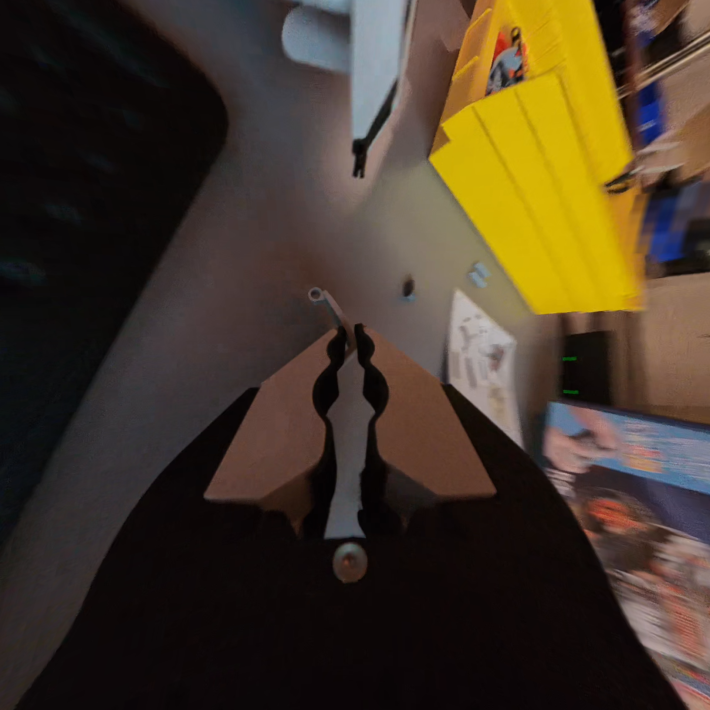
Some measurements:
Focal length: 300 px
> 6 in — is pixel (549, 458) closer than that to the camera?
no
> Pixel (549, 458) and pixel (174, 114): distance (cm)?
39.1 cm
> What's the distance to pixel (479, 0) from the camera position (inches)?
11.5 in
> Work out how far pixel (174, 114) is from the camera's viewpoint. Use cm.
11.3 cm
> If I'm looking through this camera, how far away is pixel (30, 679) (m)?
0.088 m
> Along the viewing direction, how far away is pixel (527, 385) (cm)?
36.7 cm
